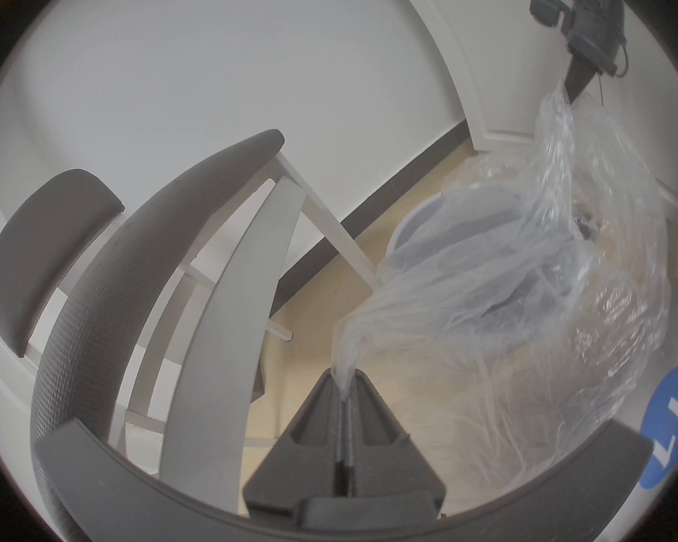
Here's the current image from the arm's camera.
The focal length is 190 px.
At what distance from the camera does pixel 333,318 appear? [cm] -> The camera is 57.2 cm from pixel 333,318.
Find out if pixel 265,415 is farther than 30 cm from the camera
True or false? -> True
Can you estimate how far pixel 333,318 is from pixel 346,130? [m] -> 0.587 m or so.
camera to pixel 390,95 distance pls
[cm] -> About 50.4 cm.
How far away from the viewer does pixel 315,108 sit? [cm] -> The camera is 46.3 cm from pixel 315,108.
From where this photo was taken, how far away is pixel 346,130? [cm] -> Close to 52.9 cm.
